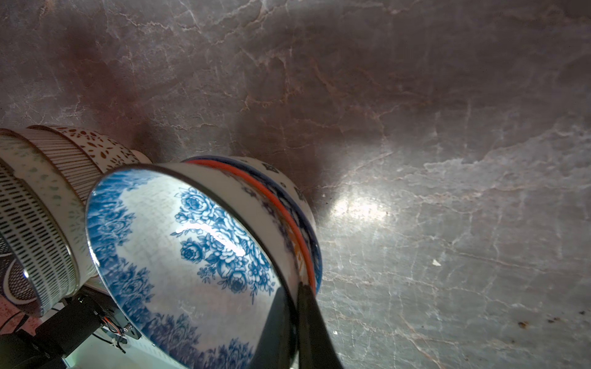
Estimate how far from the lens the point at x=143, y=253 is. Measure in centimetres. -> 12.8 centimetres
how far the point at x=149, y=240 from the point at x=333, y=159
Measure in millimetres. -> 130 millimetres
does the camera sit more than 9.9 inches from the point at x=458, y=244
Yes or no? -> No
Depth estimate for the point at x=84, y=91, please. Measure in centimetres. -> 20.1 centimetres
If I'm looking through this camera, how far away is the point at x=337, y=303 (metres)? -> 0.200 metres
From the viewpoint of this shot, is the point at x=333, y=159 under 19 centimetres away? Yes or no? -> Yes
